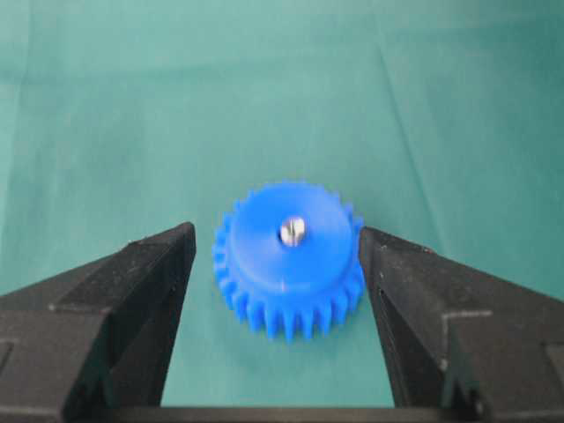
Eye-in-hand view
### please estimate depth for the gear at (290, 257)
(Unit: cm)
26.6

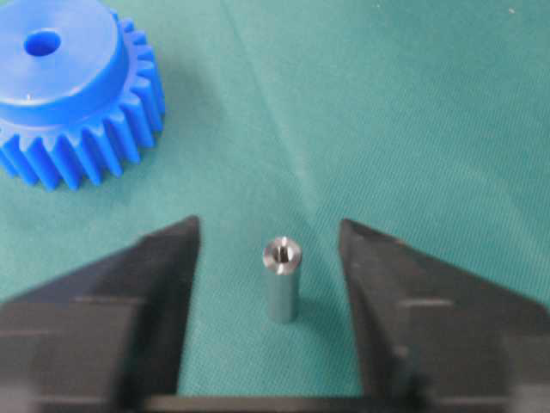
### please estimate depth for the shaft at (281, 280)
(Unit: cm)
17.2

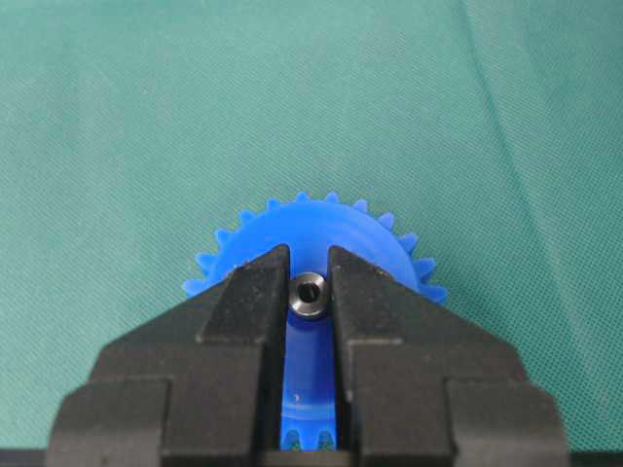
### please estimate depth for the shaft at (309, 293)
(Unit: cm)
15.6

